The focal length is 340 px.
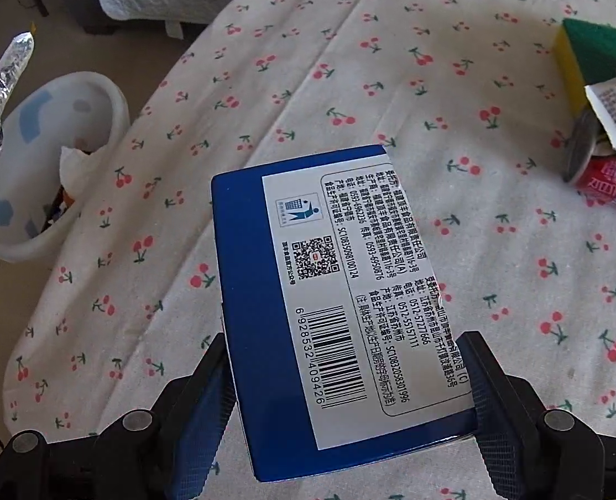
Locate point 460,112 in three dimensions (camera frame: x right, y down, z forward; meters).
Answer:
(0.085, -0.077, 0.196)

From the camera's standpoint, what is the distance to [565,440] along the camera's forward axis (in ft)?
0.20

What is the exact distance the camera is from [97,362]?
0.20 meters

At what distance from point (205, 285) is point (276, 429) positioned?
0.371ft

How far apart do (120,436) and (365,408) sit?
6.0 cm

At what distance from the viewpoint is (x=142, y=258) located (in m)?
0.20

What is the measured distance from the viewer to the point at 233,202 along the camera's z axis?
117mm

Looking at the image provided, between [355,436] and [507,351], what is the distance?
0.10 meters

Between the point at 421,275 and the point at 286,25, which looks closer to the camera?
the point at 421,275

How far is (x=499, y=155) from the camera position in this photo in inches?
7.26

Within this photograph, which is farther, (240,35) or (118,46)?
(118,46)

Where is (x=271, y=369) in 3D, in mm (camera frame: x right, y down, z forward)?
(-10, 31, 98)

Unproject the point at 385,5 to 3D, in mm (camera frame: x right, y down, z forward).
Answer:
(53, -177, 237)

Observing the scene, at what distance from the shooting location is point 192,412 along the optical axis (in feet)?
0.27

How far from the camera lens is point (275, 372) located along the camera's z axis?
0.319 ft

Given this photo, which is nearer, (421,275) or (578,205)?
(421,275)

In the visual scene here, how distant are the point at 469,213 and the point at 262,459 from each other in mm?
146

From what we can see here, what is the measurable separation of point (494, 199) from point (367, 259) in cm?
10.8

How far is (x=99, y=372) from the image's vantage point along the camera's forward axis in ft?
0.64

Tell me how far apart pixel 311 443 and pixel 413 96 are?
18.9cm

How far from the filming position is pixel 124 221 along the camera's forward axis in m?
0.21

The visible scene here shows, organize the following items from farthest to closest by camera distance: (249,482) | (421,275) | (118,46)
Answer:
(118,46)
(249,482)
(421,275)

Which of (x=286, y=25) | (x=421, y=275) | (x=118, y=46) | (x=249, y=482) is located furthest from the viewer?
(x=118, y=46)
